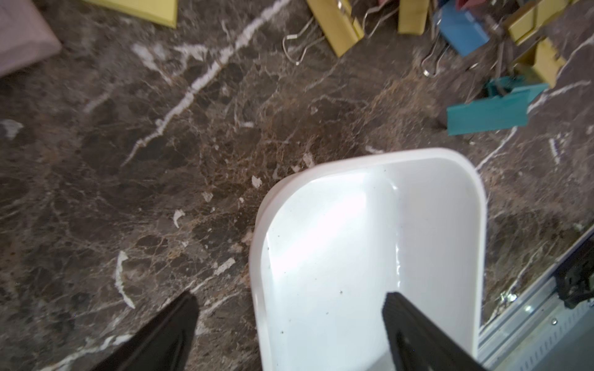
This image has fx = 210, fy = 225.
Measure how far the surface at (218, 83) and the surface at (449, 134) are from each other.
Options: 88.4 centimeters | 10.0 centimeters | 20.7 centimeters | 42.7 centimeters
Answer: 20.7 centimeters
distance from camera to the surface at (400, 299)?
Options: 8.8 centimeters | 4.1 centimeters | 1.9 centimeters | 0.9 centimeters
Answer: 8.8 centimeters
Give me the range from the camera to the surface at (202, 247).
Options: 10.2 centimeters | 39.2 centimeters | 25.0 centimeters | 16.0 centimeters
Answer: 16.0 centimeters
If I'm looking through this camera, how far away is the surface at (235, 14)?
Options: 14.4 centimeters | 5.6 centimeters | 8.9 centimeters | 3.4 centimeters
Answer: 14.4 centimeters
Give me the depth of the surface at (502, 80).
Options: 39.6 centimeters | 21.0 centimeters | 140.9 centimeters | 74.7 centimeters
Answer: 21.0 centimeters
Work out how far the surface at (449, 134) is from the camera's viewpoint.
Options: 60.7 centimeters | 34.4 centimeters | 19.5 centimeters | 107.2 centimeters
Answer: 19.5 centimeters
